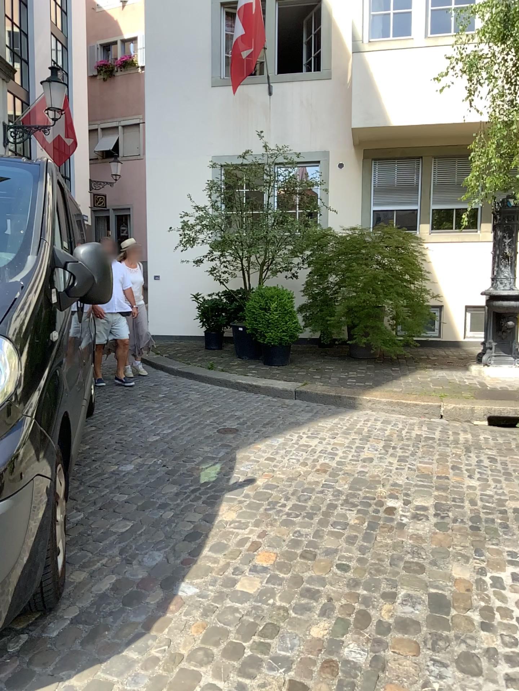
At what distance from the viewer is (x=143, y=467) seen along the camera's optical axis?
388 centimetres

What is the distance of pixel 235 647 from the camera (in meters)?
2.03

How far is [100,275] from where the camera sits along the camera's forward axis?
2.61 metres

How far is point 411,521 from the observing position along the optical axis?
10.2 feet

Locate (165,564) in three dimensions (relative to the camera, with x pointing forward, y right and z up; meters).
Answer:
(2.61, -0.43, -1.00)

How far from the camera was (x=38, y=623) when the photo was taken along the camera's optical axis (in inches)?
85.3

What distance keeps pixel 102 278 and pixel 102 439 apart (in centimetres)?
216

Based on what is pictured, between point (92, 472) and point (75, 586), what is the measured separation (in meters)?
1.37

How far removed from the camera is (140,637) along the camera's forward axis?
82.4 inches

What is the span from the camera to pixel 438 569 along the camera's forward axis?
2.60 metres

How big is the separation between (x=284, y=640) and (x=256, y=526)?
94 centimetres

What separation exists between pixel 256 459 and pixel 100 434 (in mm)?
1333

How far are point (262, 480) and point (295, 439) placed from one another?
3.40 feet

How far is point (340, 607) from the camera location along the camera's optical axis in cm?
230

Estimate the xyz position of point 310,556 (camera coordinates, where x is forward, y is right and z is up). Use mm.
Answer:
(2711, 237, -1004)

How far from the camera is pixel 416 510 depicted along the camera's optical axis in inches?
128

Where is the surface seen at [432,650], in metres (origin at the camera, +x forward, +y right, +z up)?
(2.04, 0.61, -1.09)
